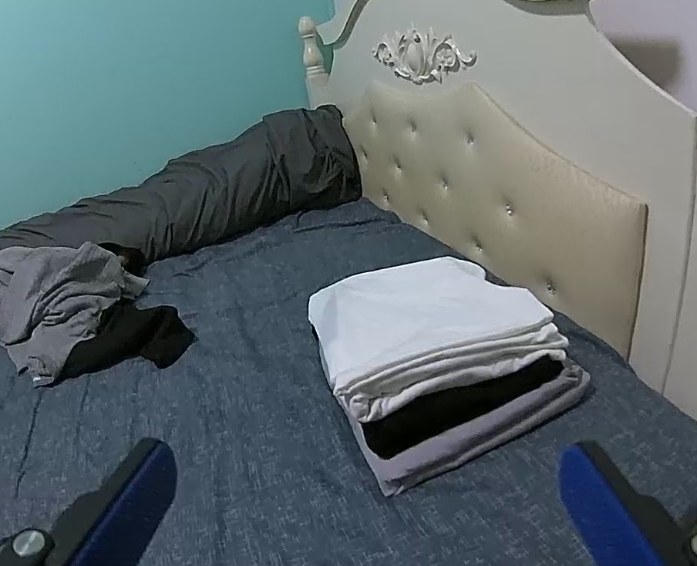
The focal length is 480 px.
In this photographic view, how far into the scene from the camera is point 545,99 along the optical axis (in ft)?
1.774

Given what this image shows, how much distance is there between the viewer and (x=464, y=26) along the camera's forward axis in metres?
0.631

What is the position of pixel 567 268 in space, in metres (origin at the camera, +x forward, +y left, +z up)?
(0.597, -0.295, 0.022)

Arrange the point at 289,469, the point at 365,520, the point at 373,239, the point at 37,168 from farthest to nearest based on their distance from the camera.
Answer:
the point at 37,168
the point at 373,239
the point at 289,469
the point at 365,520

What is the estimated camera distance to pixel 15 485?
0.520 m

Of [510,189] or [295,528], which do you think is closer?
[295,528]

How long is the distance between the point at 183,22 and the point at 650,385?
4.577 feet

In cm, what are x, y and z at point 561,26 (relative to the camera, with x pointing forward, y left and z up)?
(46.5, -24.7, 31.0)

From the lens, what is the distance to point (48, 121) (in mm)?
1164

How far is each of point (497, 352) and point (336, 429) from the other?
212 mm

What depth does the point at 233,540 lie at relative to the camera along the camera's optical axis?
421 millimetres

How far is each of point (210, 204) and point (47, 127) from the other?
2.039ft

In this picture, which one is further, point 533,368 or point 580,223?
point 580,223

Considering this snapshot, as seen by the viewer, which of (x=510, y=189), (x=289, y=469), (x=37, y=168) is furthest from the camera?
(x=37, y=168)

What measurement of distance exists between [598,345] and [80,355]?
85.5 centimetres

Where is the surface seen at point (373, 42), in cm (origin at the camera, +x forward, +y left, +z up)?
(91.8, -4.8, 51.3)

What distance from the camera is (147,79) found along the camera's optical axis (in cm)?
121.1

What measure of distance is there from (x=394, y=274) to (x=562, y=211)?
0.251 m

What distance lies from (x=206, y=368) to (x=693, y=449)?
27.36 inches

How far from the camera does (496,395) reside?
1.507 feet

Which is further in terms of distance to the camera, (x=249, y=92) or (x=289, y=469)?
(x=249, y=92)

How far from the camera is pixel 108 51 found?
113.9cm

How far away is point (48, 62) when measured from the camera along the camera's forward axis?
3.586ft
